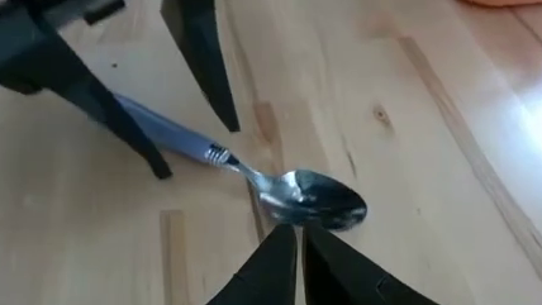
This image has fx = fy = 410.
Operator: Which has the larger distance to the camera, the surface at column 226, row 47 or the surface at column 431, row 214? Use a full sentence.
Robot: Between the surface at column 226, row 47 and the surface at column 431, row 214, the object deeper in the scene is the surface at column 226, row 47.
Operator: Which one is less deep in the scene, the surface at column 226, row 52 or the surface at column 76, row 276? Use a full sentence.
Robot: Of the surface at column 226, row 52 and the surface at column 76, row 276, nearest the camera position is the surface at column 76, row 276.
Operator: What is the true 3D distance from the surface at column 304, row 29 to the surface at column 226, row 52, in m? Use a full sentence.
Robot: The estimated distance from the surface at column 226, row 52 to the surface at column 304, row 29 is 0.059 m.
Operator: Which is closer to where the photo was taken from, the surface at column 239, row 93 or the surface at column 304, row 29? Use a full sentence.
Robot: When the surface at column 239, row 93 and the surface at column 304, row 29 are compared by distance to the camera, the closer is the surface at column 239, row 93.
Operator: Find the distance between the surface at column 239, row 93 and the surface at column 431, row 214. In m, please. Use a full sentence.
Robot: The surface at column 239, row 93 and the surface at column 431, row 214 sit about 0.124 m from each other.
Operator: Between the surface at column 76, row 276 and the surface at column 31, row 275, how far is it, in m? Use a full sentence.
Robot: The direct distance between the surface at column 31, row 275 and the surface at column 76, row 276 works out to 0.019 m.
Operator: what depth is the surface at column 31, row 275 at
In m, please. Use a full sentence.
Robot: Relative to the camera, the surface at column 31, row 275 sits at a depth of 0.170 m.
